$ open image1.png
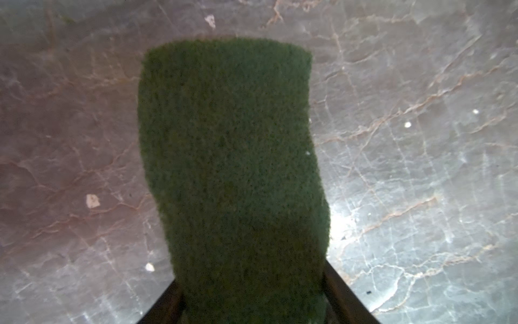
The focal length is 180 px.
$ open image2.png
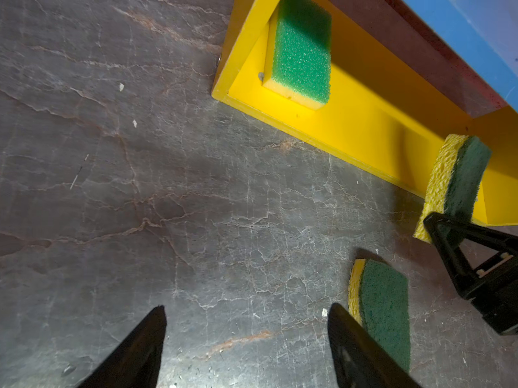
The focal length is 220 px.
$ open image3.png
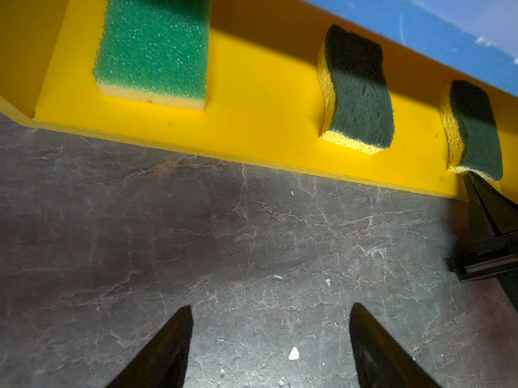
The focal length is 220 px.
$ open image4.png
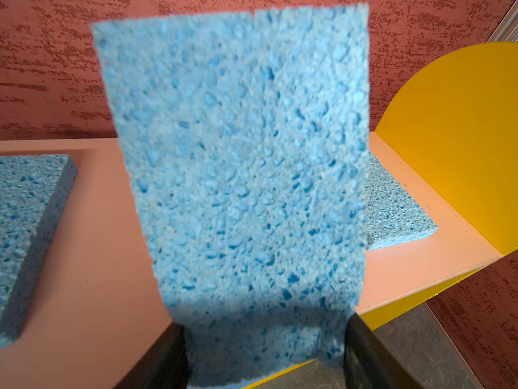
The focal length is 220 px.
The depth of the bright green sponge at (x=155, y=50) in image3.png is 15 centimeters.
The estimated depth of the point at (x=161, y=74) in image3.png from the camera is 15 centimeters.
